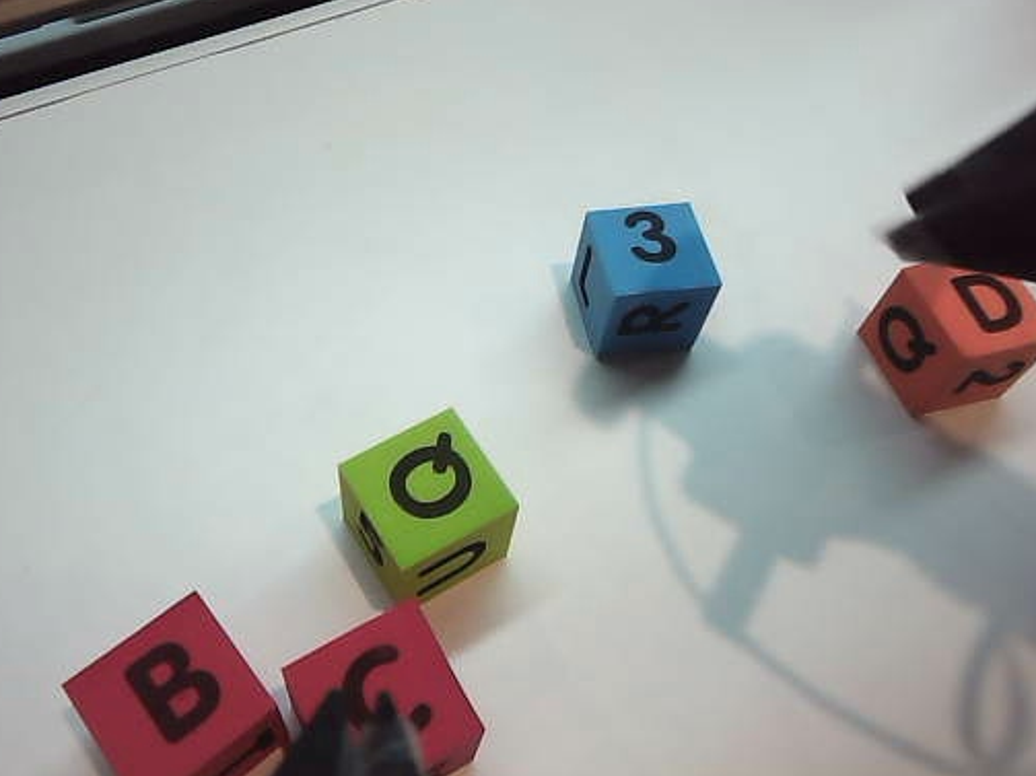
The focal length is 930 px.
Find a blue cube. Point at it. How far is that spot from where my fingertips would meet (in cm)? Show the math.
Where the fingertips would meet: pixel (356, 729), depth ≈ 9.5 cm
Blue cube: pixel (647, 280), depth ≈ 41.3 cm
Forward = object depth − fingertip depth = 41.3 − 9.5 = 31.8 cm
Right of the fingertips ≈ 9.7 cm
Down from the fingertips ≈ -7.1 cm
Distance = √(forward² + right² + down²) = √(31.8² + 9.7² + (-7.1)²) = 34.0 cm
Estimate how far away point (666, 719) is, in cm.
35.8
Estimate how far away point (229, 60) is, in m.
0.557
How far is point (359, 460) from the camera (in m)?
0.358
